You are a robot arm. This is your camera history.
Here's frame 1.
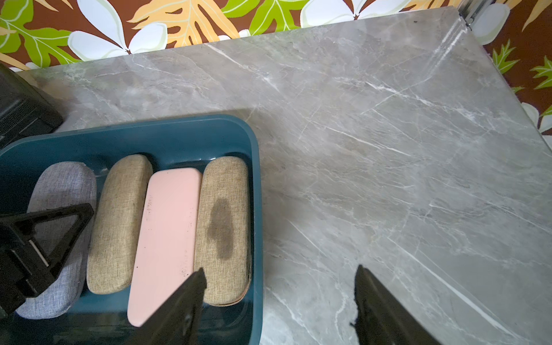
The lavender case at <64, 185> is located 30 centimetres from the end effector's fingertips.
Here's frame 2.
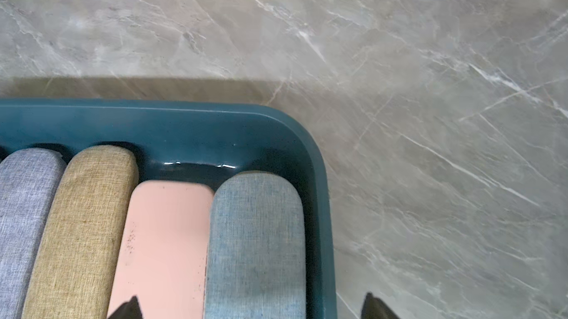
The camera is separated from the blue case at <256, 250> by 16 centimetres.
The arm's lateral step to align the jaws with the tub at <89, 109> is 12 centimetres to the left.
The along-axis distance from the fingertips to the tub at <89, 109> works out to 14 centimetres.
